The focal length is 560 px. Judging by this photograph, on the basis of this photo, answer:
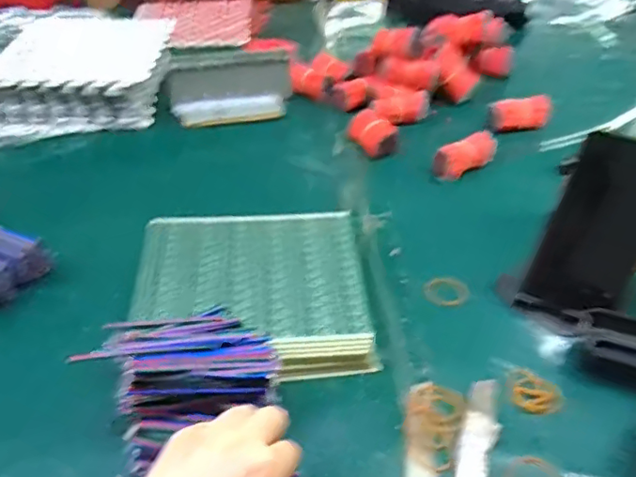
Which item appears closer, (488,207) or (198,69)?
(488,207)

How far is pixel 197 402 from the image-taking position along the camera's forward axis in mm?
367

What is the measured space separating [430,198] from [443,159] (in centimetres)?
5.0

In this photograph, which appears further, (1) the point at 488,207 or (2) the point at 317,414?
(1) the point at 488,207

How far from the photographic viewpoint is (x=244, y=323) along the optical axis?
0.44m

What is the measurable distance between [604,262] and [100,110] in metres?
0.61

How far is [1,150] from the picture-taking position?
2.307ft

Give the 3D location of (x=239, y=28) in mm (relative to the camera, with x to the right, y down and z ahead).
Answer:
(-145, -377, 1039)

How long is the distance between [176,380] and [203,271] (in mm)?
146

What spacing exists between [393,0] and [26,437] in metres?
0.96

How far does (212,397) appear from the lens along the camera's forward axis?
0.37 m

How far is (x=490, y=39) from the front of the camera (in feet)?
2.97

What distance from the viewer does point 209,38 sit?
98.7 centimetres

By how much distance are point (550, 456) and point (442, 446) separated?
0.243 ft

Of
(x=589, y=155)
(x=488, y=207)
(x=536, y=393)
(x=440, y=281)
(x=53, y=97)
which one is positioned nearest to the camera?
(x=536, y=393)

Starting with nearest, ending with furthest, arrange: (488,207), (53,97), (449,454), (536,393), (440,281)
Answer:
1. (449,454)
2. (536,393)
3. (440,281)
4. (488,207)
5. (53,97)

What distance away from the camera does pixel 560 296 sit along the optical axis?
495 mm

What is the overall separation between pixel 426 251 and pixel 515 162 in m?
0.19

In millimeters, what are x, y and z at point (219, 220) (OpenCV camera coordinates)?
(-100, -18, 562)

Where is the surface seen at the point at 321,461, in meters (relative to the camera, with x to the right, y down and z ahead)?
(0.003, 0.160, 0.390)

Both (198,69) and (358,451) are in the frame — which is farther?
(198,69)

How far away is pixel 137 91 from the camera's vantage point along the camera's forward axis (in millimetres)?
744

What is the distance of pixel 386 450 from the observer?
1.313 ft
